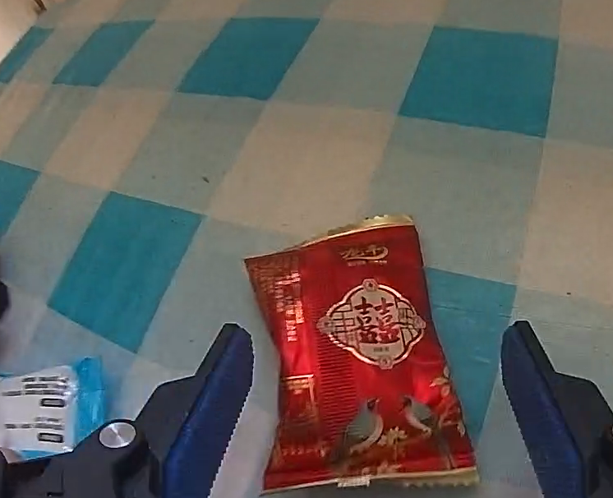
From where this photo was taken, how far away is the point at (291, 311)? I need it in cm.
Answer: From the viewpoint of this photo, the point at (291, 311) is 14.2 centimeters away.
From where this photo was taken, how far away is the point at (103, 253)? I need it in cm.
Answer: From the viewpoint of this photo, the point at (103, 253) is 19.2 centimeters away.
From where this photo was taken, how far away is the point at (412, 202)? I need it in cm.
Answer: From the viewpoint of this photo, the point at (412, 202) is 16.3 centimeters away.
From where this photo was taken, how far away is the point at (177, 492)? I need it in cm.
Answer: From the viewpoint of this photo, the point at (177, 492) is 7.2 centimeters away.
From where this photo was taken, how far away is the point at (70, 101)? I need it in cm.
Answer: From the viewpoint of this photo, the point at (70, 101) is 25.6 centimeters away.
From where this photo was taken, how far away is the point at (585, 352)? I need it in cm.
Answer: From the viewpoint of this photo, the point at (585, 352) is 12.3 centimeters away.
